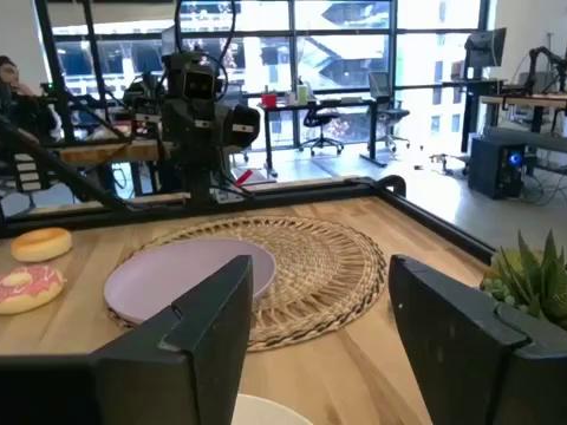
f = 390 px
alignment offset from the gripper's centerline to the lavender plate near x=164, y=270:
17.8 centimetres left, 19.6 centimetres down
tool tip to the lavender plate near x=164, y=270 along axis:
34.6 centimetres
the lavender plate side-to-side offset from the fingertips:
17.8 centimetres left
